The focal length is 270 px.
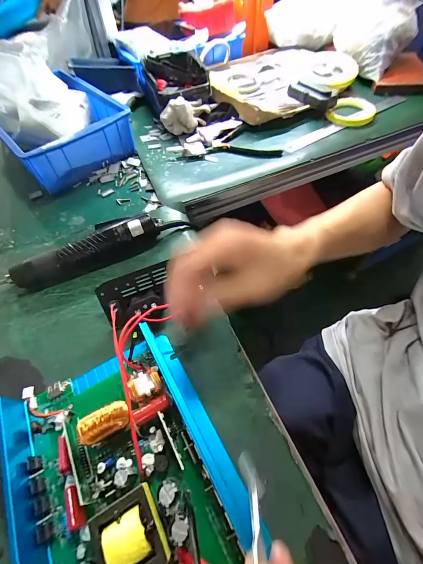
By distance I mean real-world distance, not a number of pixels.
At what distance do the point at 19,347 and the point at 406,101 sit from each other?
2.638ft

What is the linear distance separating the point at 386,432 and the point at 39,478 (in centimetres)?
35.9

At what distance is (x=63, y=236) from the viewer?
0.396 m

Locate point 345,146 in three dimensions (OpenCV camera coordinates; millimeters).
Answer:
(245, -251, 484)

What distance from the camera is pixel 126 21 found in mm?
999

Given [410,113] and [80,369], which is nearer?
[80,369]

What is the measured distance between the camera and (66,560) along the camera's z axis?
208 millimetres

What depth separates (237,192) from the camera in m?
0.457

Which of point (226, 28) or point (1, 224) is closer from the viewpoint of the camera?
point (1, 224)

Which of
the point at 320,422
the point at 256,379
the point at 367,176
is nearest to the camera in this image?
the point at 256,379

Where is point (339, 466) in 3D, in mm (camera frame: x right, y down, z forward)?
(149, 214, 339)

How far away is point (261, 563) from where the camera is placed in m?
0.150

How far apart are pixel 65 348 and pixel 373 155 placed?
64.6 cm

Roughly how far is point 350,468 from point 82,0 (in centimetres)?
89.4

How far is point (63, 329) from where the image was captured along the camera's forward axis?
12.62 inches

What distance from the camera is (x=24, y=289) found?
0.343m

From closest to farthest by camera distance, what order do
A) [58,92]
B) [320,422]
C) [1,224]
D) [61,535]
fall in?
1. [61,535]
2. [320,422]
3. [1,224]
4. [58,92]

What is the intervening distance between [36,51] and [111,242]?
1.640ft

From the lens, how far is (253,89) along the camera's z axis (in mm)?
559

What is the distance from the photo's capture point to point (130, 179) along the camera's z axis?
462 millimetres

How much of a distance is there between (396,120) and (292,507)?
2.073 ft

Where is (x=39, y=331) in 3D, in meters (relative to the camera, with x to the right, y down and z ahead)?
(-0.207, 0.058, 0.317)

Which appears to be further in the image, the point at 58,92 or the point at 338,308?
the point at 338,308
